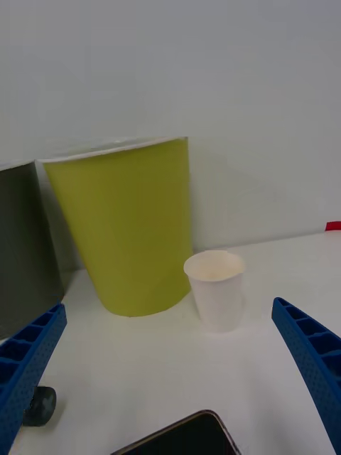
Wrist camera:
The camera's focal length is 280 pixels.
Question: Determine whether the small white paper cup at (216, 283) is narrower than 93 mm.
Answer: yes

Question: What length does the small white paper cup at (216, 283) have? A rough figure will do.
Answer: 100 mm

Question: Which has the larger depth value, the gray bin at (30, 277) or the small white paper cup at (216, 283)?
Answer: the gray bin

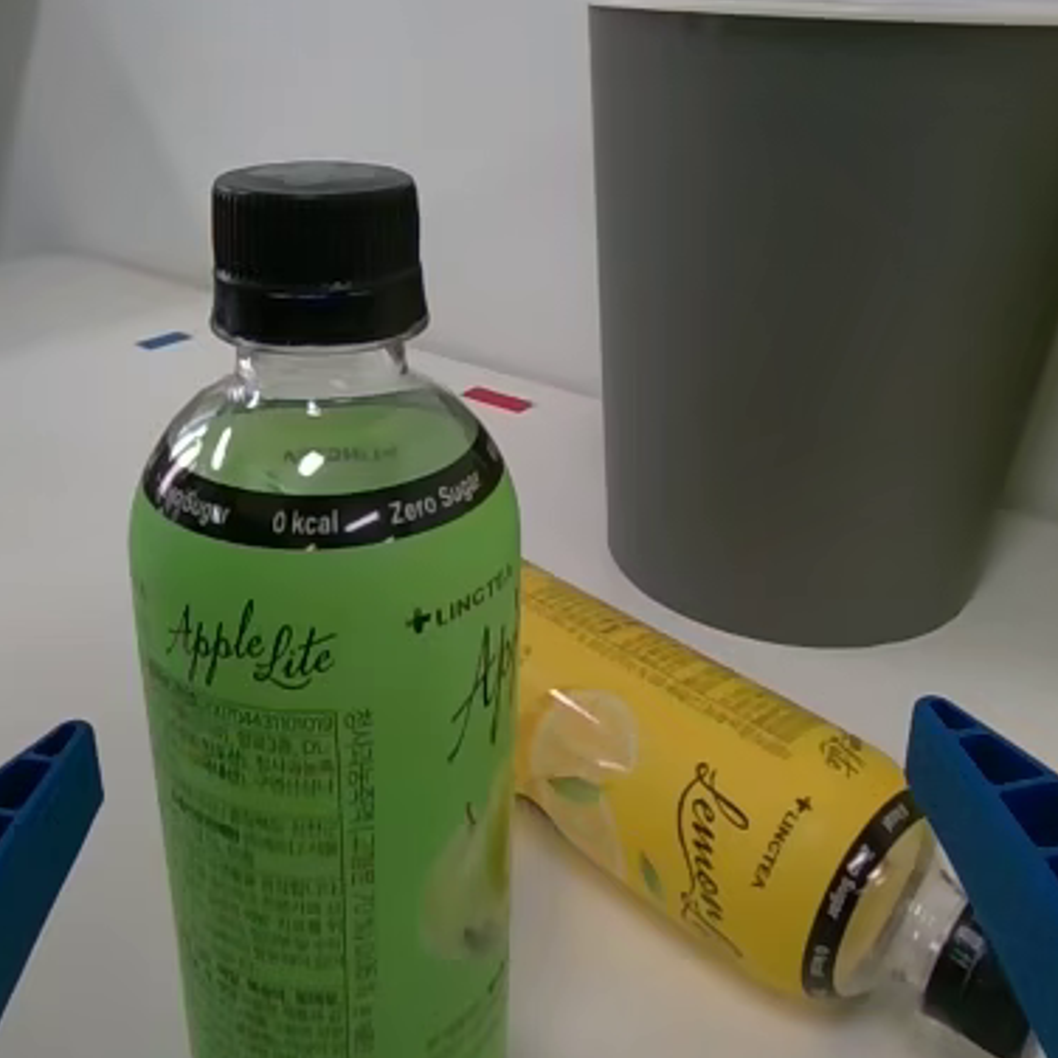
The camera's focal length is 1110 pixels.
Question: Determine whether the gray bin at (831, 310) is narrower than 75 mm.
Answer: no

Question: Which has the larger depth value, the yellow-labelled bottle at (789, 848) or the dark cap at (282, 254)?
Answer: the yellow-labelled bottle

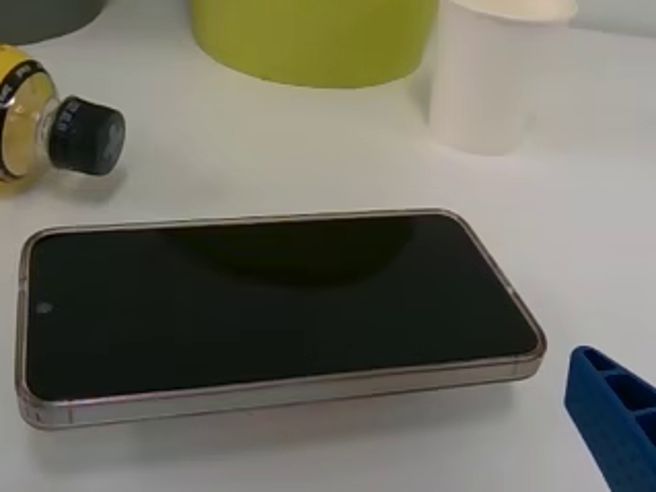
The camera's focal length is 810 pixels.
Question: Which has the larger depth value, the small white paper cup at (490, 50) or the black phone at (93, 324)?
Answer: the small white paper cup

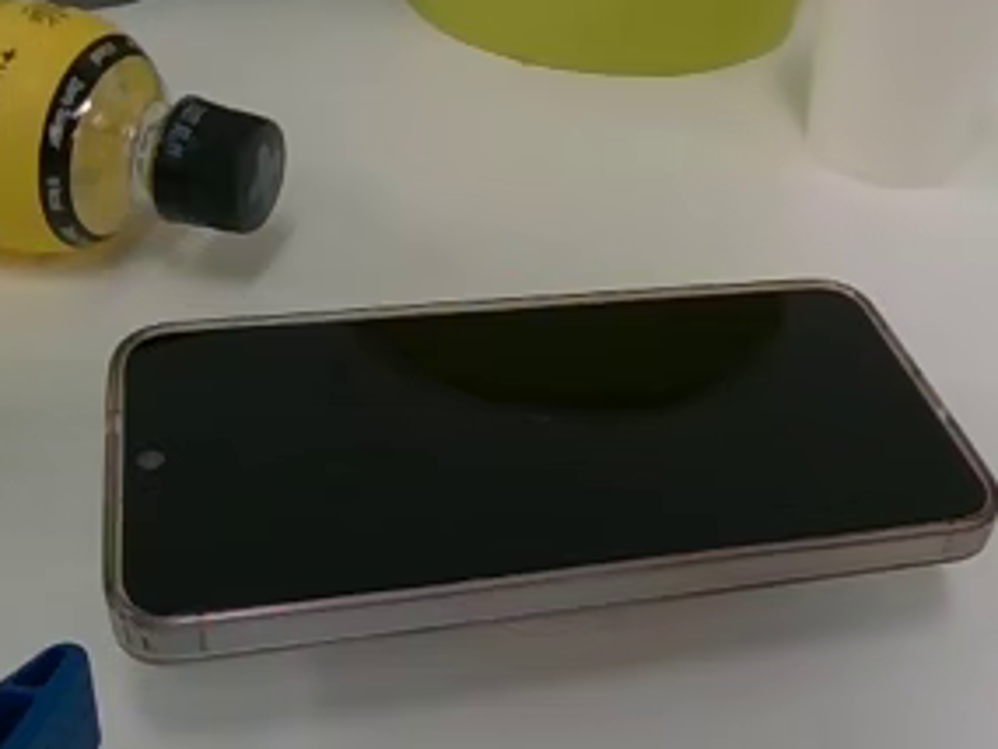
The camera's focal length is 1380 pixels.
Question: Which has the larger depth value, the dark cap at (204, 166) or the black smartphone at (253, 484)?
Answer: the dark cap

